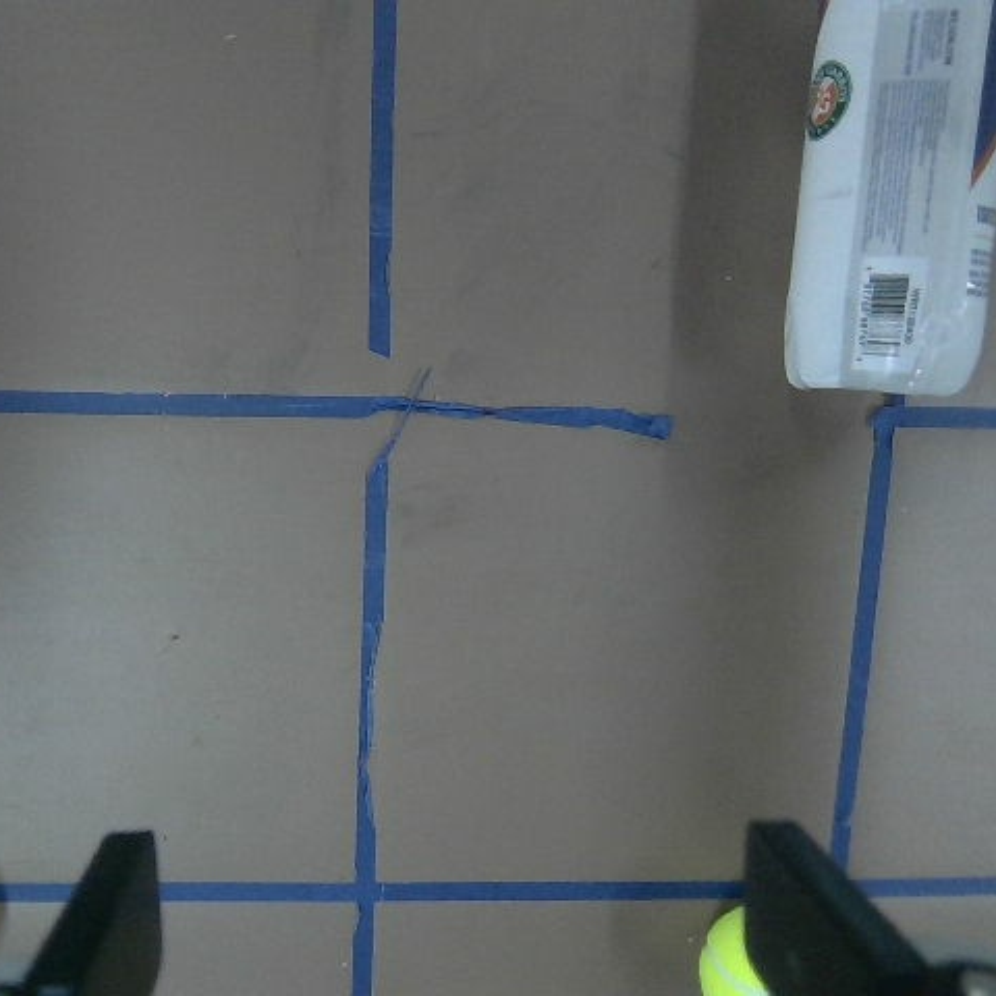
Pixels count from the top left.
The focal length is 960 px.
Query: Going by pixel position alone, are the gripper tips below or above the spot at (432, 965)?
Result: above
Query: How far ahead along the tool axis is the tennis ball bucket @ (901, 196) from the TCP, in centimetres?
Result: 22.8 cm
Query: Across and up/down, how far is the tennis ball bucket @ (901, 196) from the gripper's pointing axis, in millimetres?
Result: 189 mm right and 153 mm up
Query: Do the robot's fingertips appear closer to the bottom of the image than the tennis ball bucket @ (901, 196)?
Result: yes
